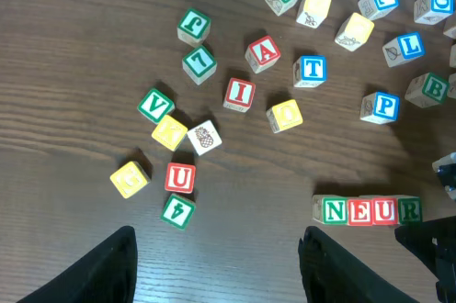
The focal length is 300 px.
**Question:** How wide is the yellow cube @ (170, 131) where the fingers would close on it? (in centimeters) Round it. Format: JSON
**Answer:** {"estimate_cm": 3}

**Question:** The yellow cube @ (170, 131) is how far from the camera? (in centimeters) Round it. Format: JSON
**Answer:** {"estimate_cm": 33}

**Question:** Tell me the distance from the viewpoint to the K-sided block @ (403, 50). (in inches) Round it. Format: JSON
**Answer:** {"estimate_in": 14}

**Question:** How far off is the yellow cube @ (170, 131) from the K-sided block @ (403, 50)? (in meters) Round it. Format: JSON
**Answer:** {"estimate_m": 0.30}

